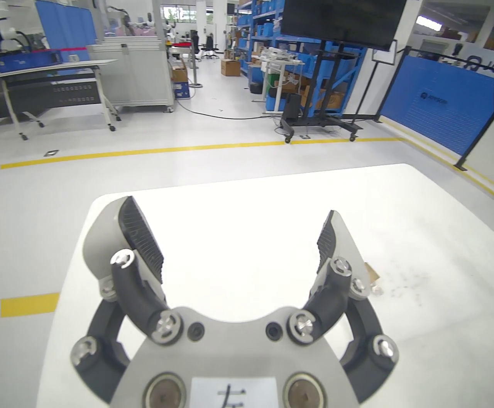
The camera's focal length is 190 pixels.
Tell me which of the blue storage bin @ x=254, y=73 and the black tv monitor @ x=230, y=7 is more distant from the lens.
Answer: The black tv monitor
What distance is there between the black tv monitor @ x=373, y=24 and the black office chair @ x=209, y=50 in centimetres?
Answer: 588.8cm
